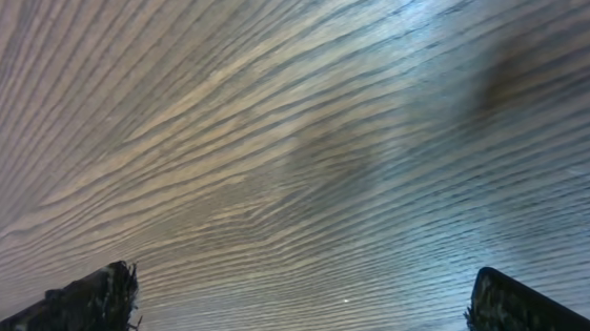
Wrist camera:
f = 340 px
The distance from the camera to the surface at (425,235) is 0.157 m.
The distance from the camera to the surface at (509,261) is 0.145 m.
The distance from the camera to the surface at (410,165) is 0.148 m.
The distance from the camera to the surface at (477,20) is 0.117 m.
